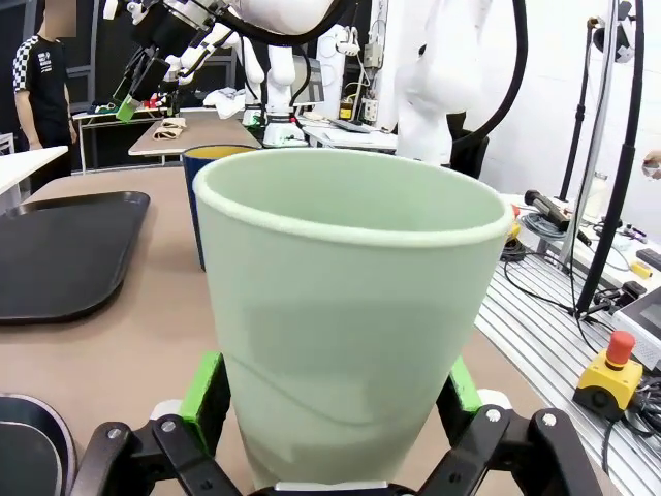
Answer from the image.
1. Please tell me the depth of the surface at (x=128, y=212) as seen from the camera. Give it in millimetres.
483
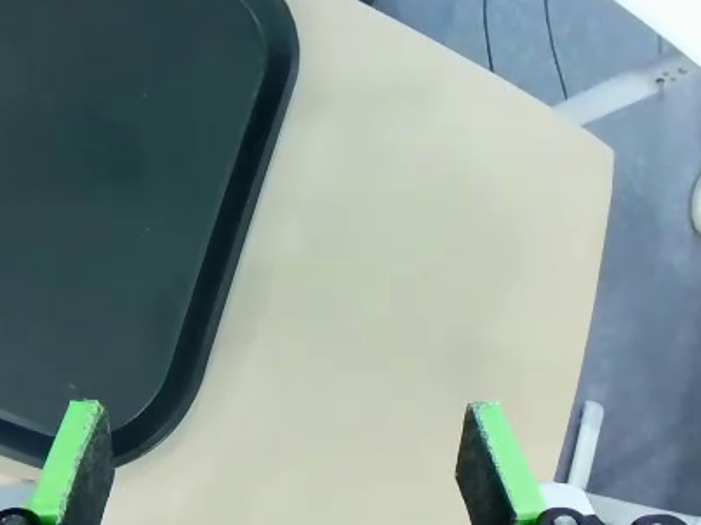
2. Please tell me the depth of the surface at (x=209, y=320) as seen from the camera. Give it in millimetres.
274
